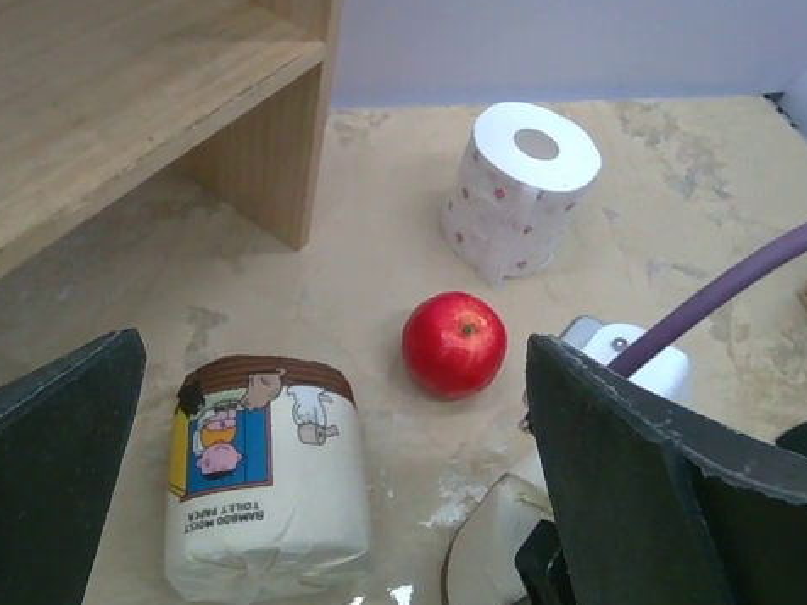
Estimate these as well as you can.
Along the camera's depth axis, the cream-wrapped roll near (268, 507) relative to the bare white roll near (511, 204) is closer.
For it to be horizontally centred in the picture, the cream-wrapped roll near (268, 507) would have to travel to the right.
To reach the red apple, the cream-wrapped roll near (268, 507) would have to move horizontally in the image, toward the right.
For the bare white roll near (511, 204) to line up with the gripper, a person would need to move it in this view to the left.
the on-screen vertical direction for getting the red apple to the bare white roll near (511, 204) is up
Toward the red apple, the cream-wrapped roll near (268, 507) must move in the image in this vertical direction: up.
